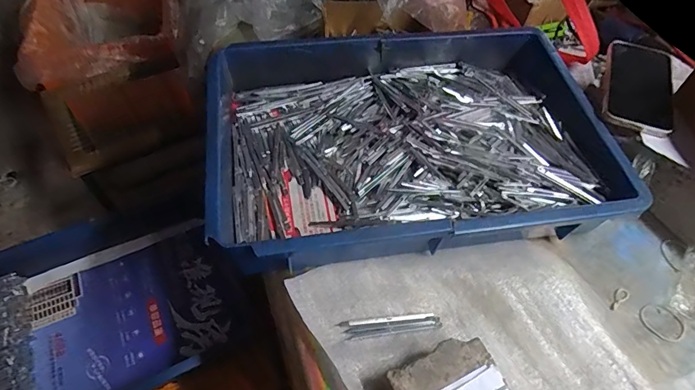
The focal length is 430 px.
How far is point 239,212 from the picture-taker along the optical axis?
0.44m

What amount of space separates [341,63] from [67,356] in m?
0.57

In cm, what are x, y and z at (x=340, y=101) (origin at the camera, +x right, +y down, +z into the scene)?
(-0.9, -11.8, 53.5)

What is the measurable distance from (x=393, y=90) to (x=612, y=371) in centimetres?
37.6

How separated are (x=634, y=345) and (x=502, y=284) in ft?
0.44

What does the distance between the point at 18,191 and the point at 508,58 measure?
1.11 metres

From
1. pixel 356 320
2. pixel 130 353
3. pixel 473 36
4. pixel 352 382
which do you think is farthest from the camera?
pixel 130 353

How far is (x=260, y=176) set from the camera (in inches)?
18.80

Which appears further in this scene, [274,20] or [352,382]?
[274,20]

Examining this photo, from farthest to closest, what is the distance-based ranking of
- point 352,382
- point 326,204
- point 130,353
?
point 130,353, point 326,204, point 352,382

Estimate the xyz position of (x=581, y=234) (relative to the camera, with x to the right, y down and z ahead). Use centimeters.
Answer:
(26.2, 4.4, 47.7)

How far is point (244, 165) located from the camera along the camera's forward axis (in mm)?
482

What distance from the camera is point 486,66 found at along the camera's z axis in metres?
0.58

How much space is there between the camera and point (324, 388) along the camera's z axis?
381 mm

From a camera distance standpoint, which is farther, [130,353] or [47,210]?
[47,210]

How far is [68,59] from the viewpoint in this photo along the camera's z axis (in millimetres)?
934

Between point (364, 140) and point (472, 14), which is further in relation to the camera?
point (472, 14)

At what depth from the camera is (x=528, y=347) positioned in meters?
0.40

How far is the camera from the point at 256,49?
1.653 ft

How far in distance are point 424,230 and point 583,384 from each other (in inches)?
7.75

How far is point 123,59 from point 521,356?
3.230 feet

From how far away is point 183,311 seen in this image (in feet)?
2.14

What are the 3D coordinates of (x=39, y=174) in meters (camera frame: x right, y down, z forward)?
(-0.735, -0.049, 1.017)
